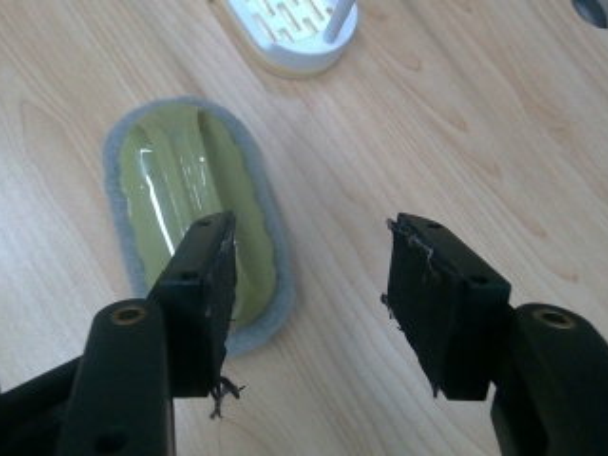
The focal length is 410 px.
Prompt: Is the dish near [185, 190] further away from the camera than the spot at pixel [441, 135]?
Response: no

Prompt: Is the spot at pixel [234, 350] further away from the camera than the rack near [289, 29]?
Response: no

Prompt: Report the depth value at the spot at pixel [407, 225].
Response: about 9.8 centimetres

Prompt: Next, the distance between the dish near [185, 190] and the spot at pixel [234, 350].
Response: about 7.9 centimetres

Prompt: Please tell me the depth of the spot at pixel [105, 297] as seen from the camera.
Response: about 20.7 centimetres

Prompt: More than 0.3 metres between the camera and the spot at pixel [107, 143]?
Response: no

